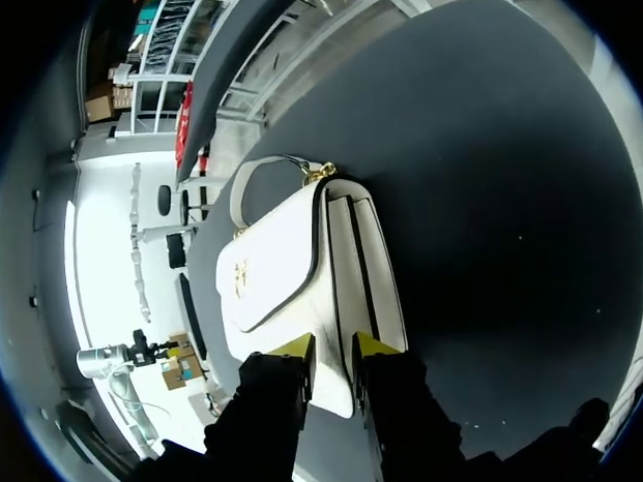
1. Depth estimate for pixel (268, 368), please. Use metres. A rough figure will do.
~0.08 metres
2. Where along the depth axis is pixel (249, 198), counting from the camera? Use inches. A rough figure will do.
~11 inches
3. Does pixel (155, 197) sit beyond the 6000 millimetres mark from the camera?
nope
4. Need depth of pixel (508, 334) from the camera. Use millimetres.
~79 millimetres
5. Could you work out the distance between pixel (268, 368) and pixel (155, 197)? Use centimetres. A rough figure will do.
~363 centimetres
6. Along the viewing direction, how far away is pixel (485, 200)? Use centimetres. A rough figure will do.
~9 centimetres
